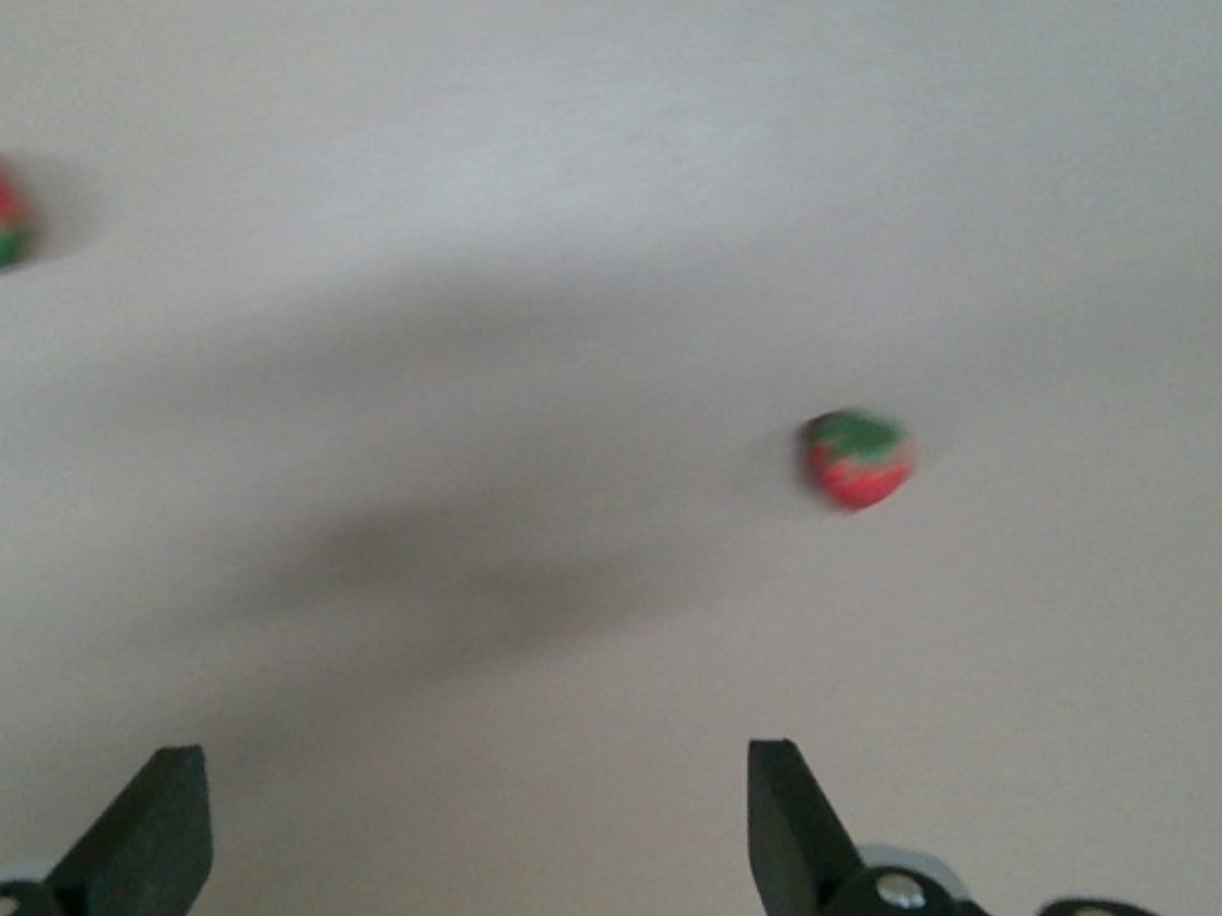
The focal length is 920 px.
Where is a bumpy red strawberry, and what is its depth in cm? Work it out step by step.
Location: (857, 449)
Edges: (810, 473), (906, 440)
Span in pixels = √((906 - 810)² + (473 - 440)²) = 102 px
Real span ≈ 3.5 cm
Depth = focal length × real span / span in pixels = 920 × 3.5 / 102 = 31.6 cm
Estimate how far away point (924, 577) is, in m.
0.333
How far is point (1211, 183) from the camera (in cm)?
31.1
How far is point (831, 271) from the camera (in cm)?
31.2
